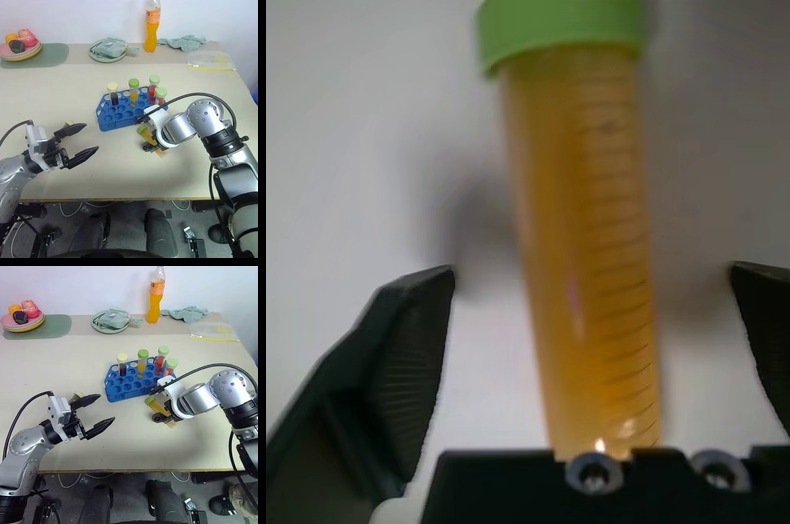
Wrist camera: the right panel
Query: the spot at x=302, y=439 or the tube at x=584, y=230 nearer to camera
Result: The spot at x=302, y=439, I think.
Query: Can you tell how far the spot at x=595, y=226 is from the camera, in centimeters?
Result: The camera is 9.5 cm from the spot at x=595, y=226.
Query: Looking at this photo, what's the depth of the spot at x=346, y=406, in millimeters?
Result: 64 mm.
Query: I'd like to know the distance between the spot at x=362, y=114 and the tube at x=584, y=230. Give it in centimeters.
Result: 6.4 cm
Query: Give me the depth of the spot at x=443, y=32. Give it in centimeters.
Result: Roughly 10.5 cm.
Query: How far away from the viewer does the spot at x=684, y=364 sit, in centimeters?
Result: I'd say 10.8 cm.
